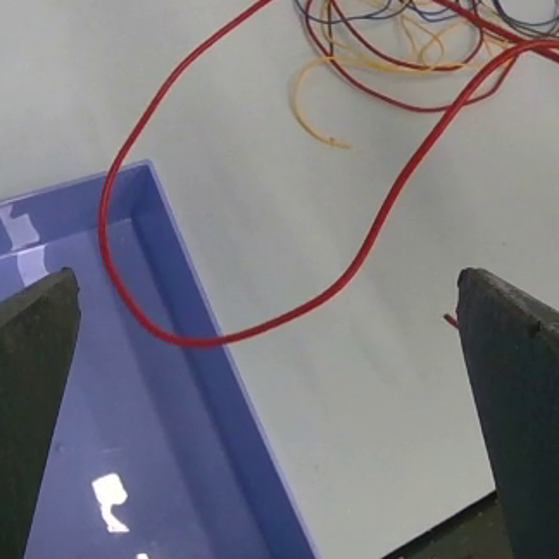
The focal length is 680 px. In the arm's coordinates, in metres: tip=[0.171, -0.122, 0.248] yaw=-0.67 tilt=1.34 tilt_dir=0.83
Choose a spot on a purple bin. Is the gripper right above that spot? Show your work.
Purple bin: pixel (166, 515)
Going straight down, the gripper lands at: (141, 428)
Offset right in the image ≈ 0.016 m
Offset up in the image ≈ -0.042 m
Image right, in the arm's axes = (cos(yaw), sin(yaw)) = (cos(-0.67), sin(-0.67)) = (0.784, -0.621)
Image up, in the arm's axes = (-sin(yaw), cos(yaw)) = (0.621, 0.784)
Move = offset right * image right + offset up * image up = 0.016 * (0.784, -0.621) + (-0.042) * (0.621, 0.784) = (-0.014, -0.043) m
Goal = tip + move = (0.171, -0.122) + (-0.014, -0.043) = (0.157, -0.165) m
Length of the move = sqrt((-0.014)^2 + (-0.043)^2) = 0.045 m
Lined up (within 0.02 m)? 0.045 >= 0.02, so no
